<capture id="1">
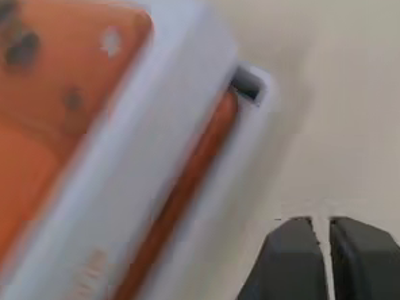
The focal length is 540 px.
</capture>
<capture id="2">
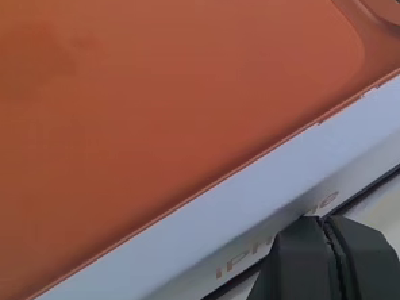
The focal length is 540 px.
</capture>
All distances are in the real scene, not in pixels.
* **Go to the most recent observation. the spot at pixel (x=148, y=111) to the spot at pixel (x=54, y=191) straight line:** 0.020 metres
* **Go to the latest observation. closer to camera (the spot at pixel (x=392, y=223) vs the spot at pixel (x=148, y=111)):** the spot at pixel (x=148, y=111)
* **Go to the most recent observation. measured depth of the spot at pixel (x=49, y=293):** 0.082 metres
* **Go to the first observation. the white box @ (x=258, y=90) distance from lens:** 0.180 metres
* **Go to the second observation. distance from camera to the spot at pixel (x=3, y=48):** 0.101 metres
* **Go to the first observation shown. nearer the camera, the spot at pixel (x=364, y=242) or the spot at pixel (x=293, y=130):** the spot at pixel (x=364, y=242)
